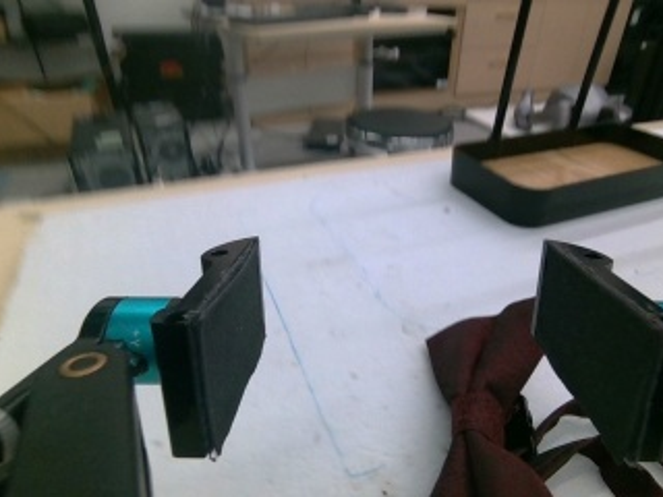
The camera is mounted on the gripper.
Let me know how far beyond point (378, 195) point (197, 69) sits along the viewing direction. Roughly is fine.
It's 211 cm farther away.
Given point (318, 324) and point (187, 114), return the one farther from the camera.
My answer is point (187, 114).
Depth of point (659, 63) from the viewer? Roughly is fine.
Looks like 122 cm.
